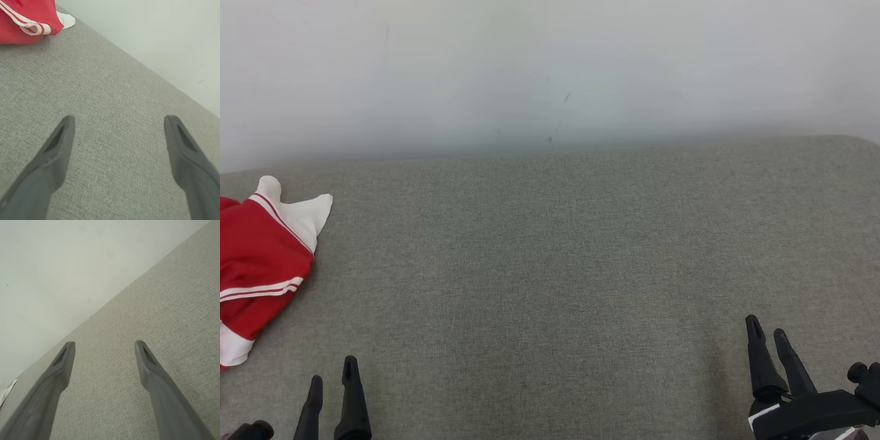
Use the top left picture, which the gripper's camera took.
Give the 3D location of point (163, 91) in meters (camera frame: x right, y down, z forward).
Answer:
(0.097, -0.033, 0.402)

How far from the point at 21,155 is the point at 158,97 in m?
0.249

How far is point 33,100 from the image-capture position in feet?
0.717

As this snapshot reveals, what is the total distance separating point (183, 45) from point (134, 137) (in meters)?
0.429

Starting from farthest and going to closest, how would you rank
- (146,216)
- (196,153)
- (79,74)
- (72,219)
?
(79,74) → (146,216) → (72,219) → (196,153)

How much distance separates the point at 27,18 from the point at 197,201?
231 millimetres

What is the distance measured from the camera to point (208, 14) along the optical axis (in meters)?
0.545

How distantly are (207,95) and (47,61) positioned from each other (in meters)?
0.542

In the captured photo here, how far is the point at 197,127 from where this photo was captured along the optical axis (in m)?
0.370

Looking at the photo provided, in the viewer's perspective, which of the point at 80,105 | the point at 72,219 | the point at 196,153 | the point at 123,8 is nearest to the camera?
the point at 196,153

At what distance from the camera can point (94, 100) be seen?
266 millimetres

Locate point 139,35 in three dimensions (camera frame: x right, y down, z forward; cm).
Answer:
(8.0, -20.0, 60.0)

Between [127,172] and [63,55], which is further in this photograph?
[63,55]

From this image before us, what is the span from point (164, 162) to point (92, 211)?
11.4cm

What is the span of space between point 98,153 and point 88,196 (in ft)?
0.146

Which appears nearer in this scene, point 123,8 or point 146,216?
point 146,216

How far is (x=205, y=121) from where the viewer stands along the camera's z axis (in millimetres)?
418

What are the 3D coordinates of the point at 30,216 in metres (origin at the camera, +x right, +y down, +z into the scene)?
(-0.023, 0.031, 0.064)

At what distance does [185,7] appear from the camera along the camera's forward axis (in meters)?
0.546

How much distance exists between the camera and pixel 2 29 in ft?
0.724

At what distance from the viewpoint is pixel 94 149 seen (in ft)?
0.719

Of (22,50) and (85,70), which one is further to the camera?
(85,70)

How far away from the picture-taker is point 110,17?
0.586 m
